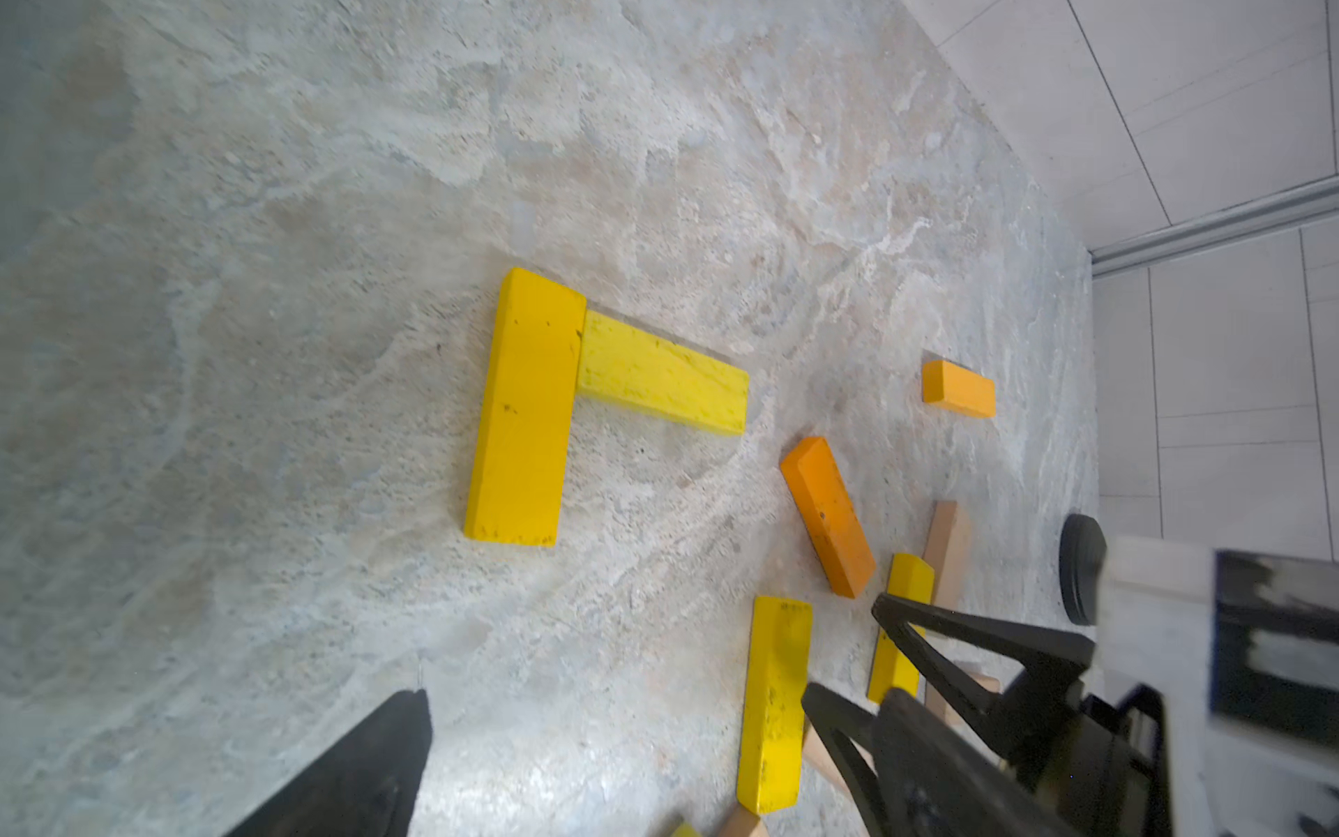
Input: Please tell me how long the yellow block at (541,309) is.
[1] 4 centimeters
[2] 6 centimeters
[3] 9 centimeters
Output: [3] 9 centimeters
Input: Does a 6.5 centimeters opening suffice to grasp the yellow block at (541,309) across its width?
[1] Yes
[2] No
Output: [1] Yes
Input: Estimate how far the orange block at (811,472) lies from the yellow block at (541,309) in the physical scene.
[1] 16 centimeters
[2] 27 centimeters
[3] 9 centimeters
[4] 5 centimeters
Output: [1] 16 centimeters
